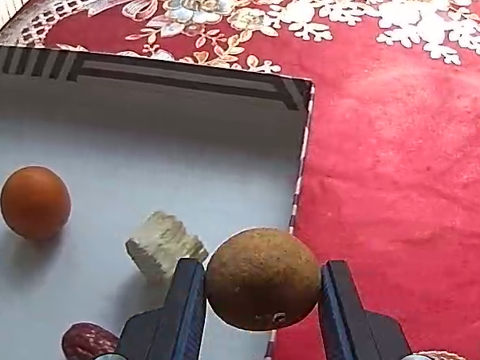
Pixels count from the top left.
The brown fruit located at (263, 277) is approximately 3 cm in width.
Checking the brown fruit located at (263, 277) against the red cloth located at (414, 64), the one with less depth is the brown fruit.
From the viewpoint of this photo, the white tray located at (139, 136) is 25 cm away.
